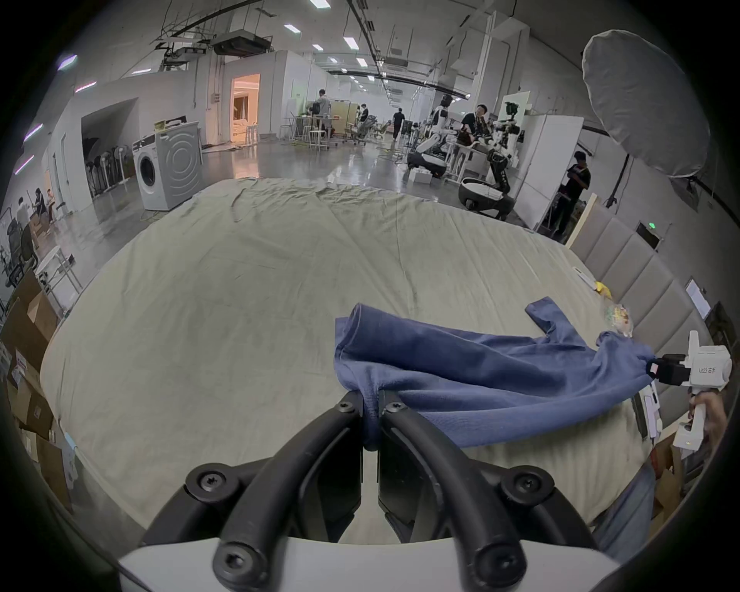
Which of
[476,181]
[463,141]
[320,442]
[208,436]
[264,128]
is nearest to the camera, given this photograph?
[320,442]

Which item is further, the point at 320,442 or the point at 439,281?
the point at 439,281

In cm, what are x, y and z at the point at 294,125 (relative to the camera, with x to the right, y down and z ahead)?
(-213.4, -483.2, 473.5)

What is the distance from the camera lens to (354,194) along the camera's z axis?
2.584 ft

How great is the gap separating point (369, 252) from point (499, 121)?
273.3 centimetres

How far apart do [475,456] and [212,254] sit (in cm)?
63.3

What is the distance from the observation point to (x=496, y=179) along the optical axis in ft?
7.279

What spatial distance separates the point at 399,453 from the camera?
0.069m

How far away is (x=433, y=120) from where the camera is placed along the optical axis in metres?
2.831

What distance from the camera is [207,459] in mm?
165

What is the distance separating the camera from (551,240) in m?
0.929

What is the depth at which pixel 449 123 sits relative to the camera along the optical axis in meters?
2.782

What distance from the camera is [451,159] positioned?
3.589 meters

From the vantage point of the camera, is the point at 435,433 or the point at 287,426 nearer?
the point at 435,433

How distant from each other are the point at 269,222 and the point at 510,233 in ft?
3.090

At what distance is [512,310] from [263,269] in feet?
1.833

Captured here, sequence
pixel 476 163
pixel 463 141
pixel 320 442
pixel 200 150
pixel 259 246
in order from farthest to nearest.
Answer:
pixel 476 163 > pixel 463 141 > pixel 200 150 > pixel 259 246 > pixel 320 442

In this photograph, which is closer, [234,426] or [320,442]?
[320,442]

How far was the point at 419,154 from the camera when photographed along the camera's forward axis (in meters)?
3.193

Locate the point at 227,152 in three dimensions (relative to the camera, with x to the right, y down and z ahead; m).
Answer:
(-3.447, -3.512, 3.821)

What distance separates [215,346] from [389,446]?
0.317m

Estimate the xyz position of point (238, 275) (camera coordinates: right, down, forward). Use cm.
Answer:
(-26.3, -4.2, 38.9)

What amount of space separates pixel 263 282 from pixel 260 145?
6.018m
